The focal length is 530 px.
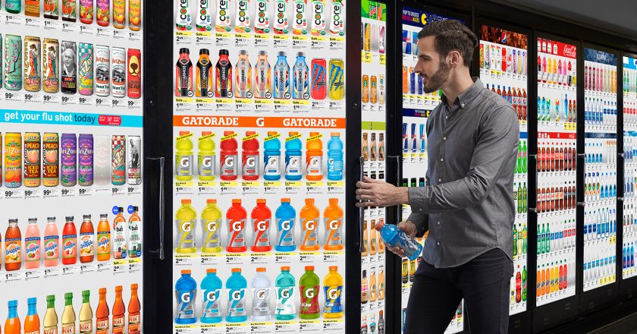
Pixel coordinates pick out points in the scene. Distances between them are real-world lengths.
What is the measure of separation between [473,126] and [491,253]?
531mm

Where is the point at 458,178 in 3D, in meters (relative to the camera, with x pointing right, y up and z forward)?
(0.60, -0.05, 2.28)

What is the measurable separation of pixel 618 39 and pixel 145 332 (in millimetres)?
4924

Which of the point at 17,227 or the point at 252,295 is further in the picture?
the point at 252,295

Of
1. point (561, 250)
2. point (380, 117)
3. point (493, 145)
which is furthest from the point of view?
point (561, 250)

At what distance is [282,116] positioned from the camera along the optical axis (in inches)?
111

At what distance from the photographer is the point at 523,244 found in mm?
4207

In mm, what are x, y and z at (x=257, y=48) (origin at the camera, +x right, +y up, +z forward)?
(-322, 621, 2787)

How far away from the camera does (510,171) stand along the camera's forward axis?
2.27 meters

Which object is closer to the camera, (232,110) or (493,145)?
(493,145)

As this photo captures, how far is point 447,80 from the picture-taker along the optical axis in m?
2.33

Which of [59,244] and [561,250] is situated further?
[561,250]

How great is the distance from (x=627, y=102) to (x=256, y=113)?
4351mm

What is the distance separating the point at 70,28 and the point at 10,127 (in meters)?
0.52

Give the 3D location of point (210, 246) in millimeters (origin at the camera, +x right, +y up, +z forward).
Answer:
(-561, -411, 2746)

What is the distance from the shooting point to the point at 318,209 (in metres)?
2.94

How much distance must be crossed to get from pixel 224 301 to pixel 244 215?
1.55 feet

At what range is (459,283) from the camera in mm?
2252

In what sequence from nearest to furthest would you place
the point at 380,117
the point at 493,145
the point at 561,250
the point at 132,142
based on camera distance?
the point at 493,145 < the point at 132,142 < the point at 380,117 < the point at 561,250

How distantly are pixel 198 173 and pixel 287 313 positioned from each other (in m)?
0.89

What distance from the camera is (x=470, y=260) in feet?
7.19

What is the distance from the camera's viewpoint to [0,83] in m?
2.36

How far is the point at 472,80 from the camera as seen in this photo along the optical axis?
2373 mm
